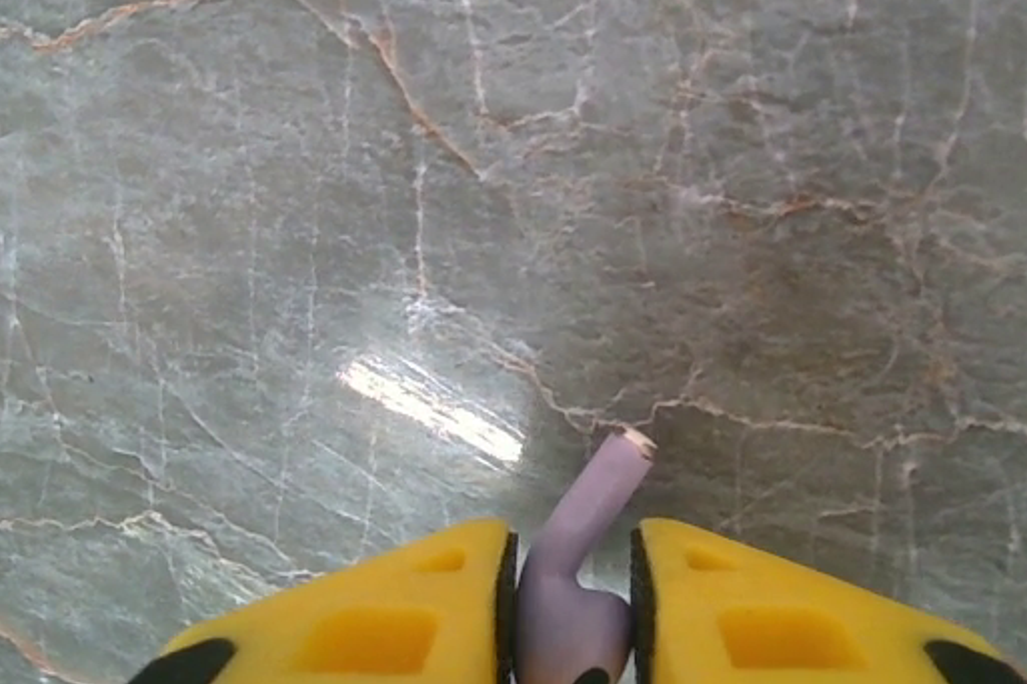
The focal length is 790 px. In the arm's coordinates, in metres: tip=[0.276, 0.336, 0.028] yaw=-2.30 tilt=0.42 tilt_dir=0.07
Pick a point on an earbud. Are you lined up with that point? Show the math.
Earbud: at (575, 629)
Where the gripper would land: (579, 555)
Gap right in the image ≈ 0.001 m
Gap up in the image ≈ -0.004 m
Image right, in the arm's axes = (cos(yaw), sin(yaw)) = (cos(-2.30), sin(-2.30)) = (-0.666, -0.746)
Image up, in the arm's axes = (-sin(yaw), cos(yaw)) = (0.746, -0.666)
Move = gap right × image right + gap up × image up = 0.001 × (-0.666, -0.746) + (-0.004) × (0.746, -0.666) = (-0.004, 0.002) m
Goal = tip + move = (0.276, 0.336) + (-0.004, 0.002) = (0.272, 0.338) m
Length of the move = √((-0.004)² + 0.002²) = 0.004 m
Lined up (within 0.02 m)? 0.004 < 0.02, so yes
